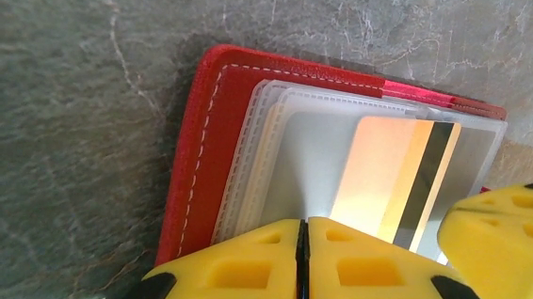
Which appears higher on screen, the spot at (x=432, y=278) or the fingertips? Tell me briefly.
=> The fingertips are higher in the photo.
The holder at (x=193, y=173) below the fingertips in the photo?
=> No.
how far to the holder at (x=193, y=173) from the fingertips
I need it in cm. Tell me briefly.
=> Measured at the fingertips, my distance to the holder at (x=193, y=173) is 3.7 cm.
